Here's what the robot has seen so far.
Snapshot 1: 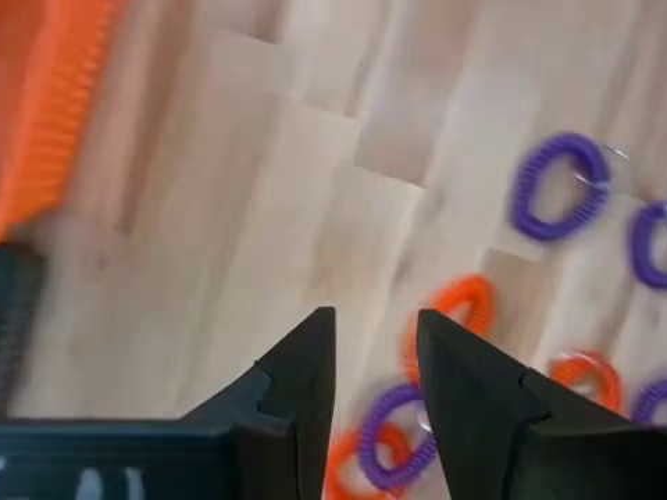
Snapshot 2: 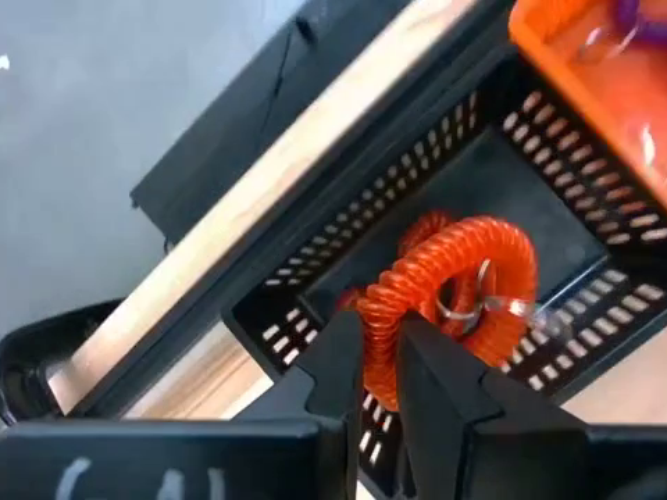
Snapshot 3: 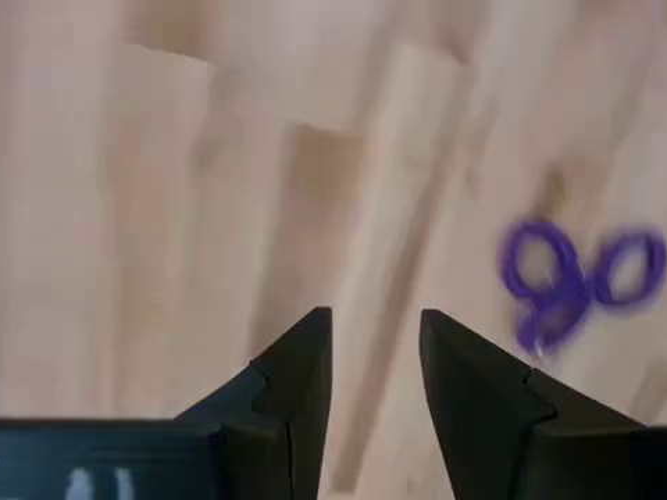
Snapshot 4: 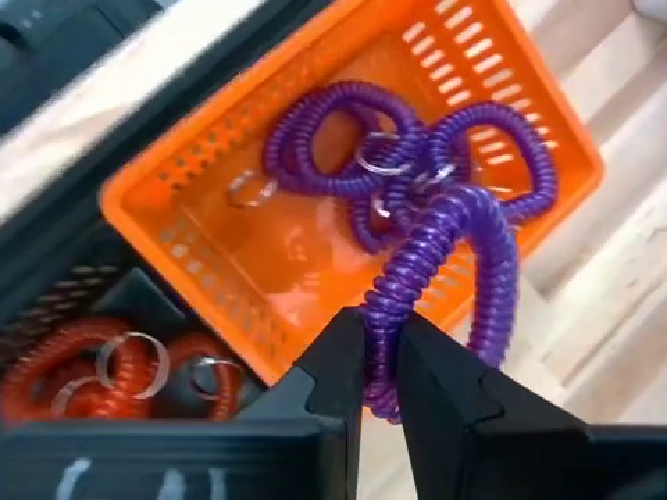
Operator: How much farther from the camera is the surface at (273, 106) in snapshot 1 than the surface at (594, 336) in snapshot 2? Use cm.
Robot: 5
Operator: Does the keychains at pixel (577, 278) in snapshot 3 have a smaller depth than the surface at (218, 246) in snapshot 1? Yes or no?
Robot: No.
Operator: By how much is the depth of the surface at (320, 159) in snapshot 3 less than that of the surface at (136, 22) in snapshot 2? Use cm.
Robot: 85
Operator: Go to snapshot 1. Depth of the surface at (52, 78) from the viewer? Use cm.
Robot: 18
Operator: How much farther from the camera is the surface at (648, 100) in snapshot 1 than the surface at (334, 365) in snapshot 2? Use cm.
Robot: 16
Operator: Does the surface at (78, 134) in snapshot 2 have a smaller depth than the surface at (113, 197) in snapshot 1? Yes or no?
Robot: No.
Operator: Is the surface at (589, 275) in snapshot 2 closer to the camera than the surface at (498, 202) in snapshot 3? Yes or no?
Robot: Yes.
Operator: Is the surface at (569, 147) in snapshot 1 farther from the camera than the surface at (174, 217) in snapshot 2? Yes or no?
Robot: No.
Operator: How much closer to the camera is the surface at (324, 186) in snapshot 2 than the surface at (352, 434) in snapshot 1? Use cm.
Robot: 3
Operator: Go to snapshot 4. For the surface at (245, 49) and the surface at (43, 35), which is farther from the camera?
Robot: surface at (43, 35)
